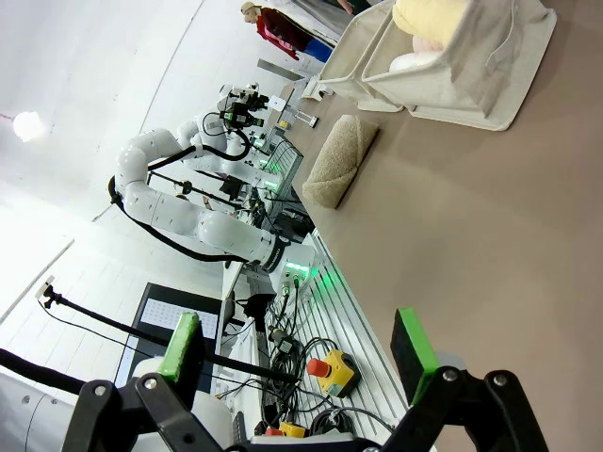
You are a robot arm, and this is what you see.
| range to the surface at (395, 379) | 58 cm |
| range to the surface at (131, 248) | 395 cm |
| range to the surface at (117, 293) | 313 cm |
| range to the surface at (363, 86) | 63 cm |
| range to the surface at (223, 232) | 102 cm |
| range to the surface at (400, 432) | 8 cm |
